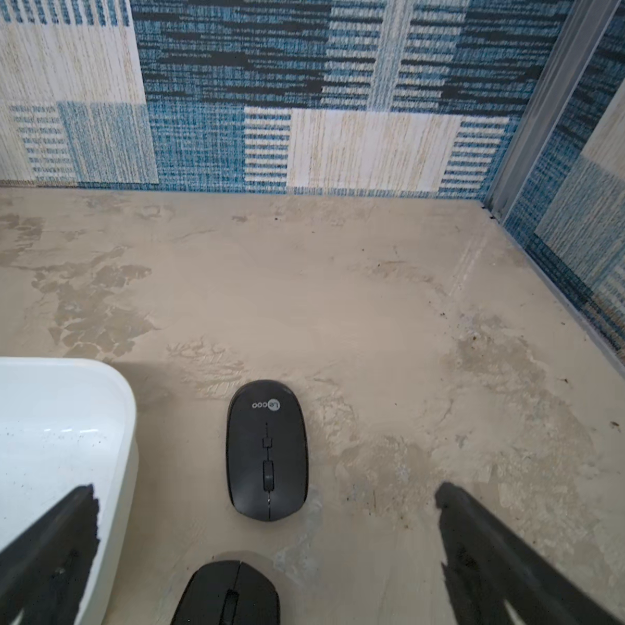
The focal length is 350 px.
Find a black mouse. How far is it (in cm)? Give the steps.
Location: (265, 430)
Endpoints: (226, 450), (307, 450)
Size in the image = 307 - 226 = 81 px
Real size ~ 5.7 cm
Distance = focal length * real size / size in the image = 350 * 5.7 / 81 = 24.6 cm
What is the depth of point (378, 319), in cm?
37.8
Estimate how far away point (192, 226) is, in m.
0.490
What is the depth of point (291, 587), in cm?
21.5
